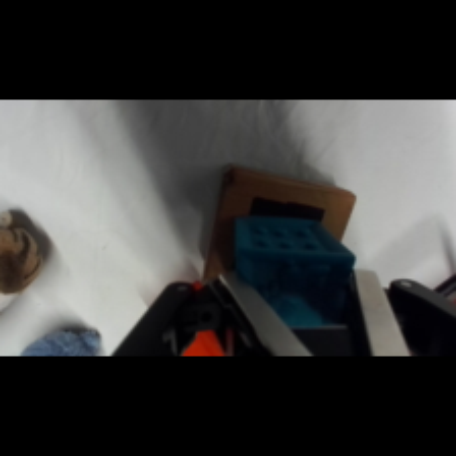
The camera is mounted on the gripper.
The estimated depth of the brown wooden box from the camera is 6 inches.
